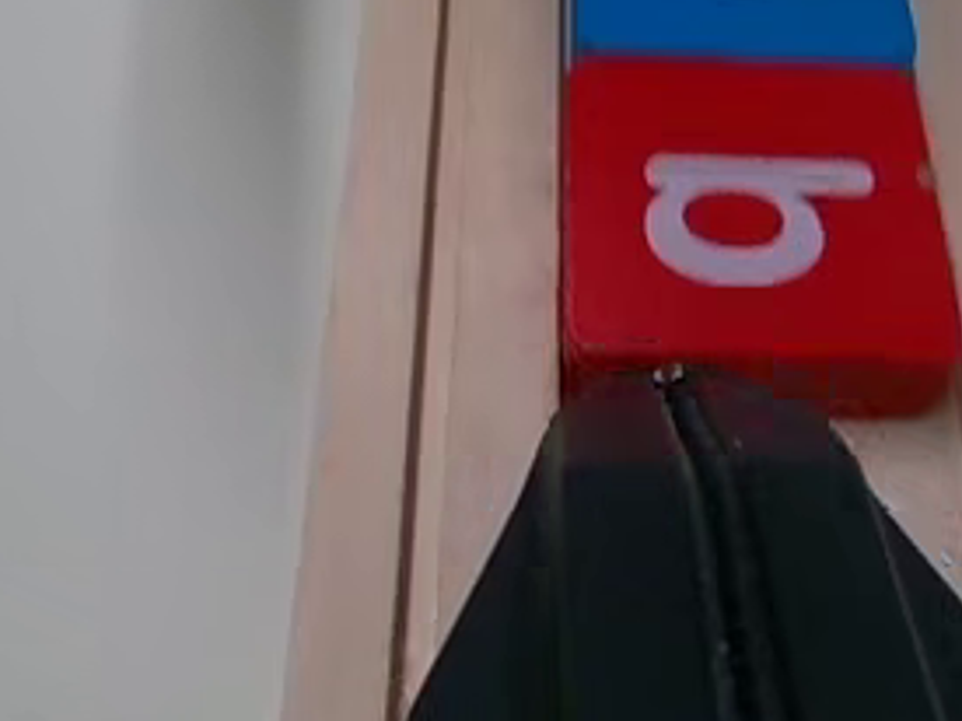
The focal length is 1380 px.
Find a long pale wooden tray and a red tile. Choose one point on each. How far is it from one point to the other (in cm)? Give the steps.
Long pale wooden tray: pixel (435, 393), depth ≈ 11.2 cm
Red tile: pixel (753, 232), depth ≈ 11.2 cm
Offset across the image ≈ 2.9 cm
Depth offset = 11.2 - 11.2 = 0.0 cm
Distance = sqrt(offset across the image^2 + depth offset^2) = sqrt(2.9^2 + 0.0^2) = 2.9 cm
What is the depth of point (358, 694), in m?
0.099
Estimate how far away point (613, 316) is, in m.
0.107
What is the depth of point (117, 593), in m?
0.113
